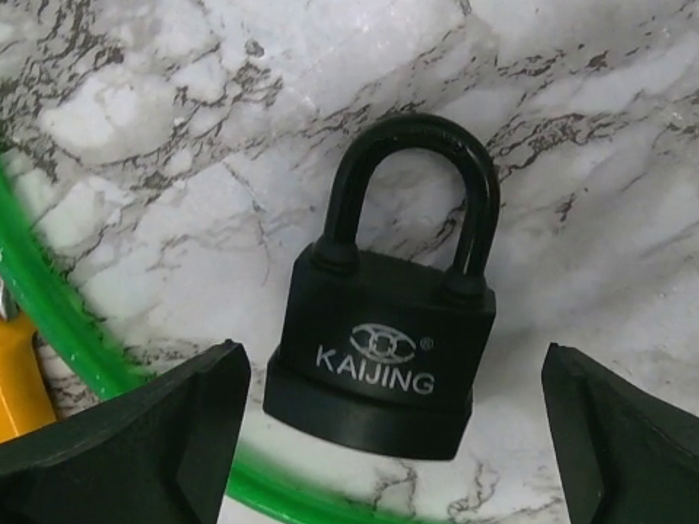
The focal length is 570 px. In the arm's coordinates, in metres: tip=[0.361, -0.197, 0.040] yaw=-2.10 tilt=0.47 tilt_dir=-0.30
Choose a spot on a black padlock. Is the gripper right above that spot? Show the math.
Black padlock: pixel (372, 368)
Spot straight below the gripper: (394, 359)
Gap right in the image ≈ -0.004 m
Gap up in the image ≈ 0.000 m
Image right, in the arm's axes = (cos(yaw), sin(yaw)) = (cos(-2.10), sin(-2.10)) = (-0.505, -0.863)
Image up, in the arm's axes = (-sin(yaw), cos(yaw)) = (0.863, -0.505)
Move = gap right · image right + gap up · image up = -0.004 · (-0.505, -0.863) + 0.000 · (0.863, -0.505) = (0.002, 0.003) m
New position = tip + move = (0.361, -0.197) + (0.002, 0.003) = (0.363, -0.194) m
Length of the move = √(0.002² + 0.003²) = 0.004 m
Lined up (within 0.02 m)? 0.004 < 0.02, so yes
